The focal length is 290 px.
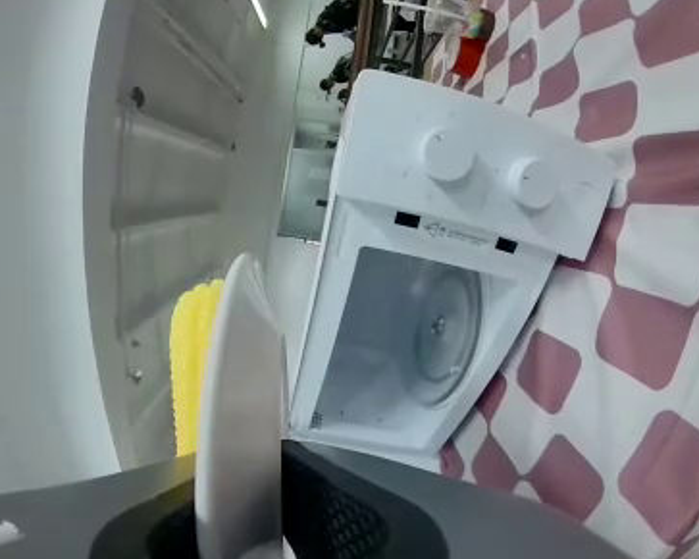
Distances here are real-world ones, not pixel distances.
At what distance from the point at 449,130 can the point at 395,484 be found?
22.2 centimetres

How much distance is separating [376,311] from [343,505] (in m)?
0.539

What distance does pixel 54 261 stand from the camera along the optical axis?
103.2 centimetres

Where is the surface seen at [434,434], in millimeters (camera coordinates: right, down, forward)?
(132, 223, 402)

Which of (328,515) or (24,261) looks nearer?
(328,515)

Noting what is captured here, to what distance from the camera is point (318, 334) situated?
319 mm

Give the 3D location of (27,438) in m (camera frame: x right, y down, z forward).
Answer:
(-2.652, 1.386, 1.303)

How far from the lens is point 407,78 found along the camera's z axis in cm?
19.2

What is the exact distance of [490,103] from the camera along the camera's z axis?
20.1cm

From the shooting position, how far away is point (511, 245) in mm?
284

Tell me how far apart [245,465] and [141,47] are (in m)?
3.523

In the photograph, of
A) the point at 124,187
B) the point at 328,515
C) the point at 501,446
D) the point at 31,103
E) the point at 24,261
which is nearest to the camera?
the point at 328,515

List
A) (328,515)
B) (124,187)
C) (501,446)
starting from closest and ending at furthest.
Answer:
1. (328,515)
2. (501,446)
3. (124,187)

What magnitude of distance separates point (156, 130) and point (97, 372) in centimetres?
263.6

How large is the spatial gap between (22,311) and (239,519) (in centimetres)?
218.9

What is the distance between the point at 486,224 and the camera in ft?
0.795

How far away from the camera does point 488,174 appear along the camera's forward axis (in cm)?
22.3

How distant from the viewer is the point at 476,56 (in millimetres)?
518

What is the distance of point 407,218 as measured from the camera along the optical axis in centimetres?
27.0

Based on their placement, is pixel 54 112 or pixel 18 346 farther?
pixel 18 346

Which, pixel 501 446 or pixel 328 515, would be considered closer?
pixel 328 515

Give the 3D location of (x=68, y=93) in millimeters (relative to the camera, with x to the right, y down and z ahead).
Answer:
(-1245, -924, 828)

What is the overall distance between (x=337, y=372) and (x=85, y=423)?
209.0 cm
